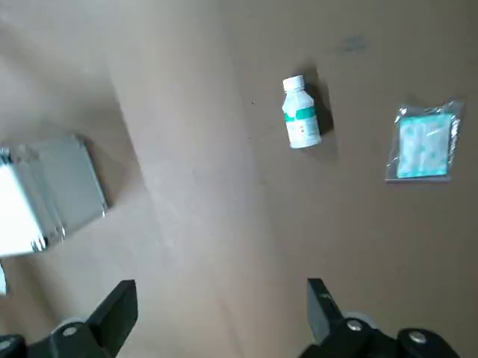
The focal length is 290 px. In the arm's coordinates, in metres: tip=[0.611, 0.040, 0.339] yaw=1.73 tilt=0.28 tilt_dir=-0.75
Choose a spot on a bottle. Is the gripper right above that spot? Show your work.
Bottle: at (300, 123)
Spot straight below the gripper: (280, 156)
Offset right in the image ≈ 0.030 m
Offset up in the image ≈ 0.057 m
Image right, in the arm's axes = (cos(yaw), sin(yaw)) = (cos(1.73), sin(1.73)) = (-0.159, 0.987)
Image up, in the arm's axes = (-sin(yaw), cos(yaw)) = (-0.987, -0.159)
Move = offset right · image right + offset up · image up = 0.030 · (-0.159, 0.987) + 0.057 · (-0.987, -0.159) = (-0.061, 0.021) m
New position = tip + move = (0.611, 0.040) + (-0.061, 0.021) = (0.550, 0.061) m
Length of the move = √((-0.061)² + 0.021²) = 0.065 m
Lined up (within 0.02 m)? 0.065 ≥ 0.02, so no
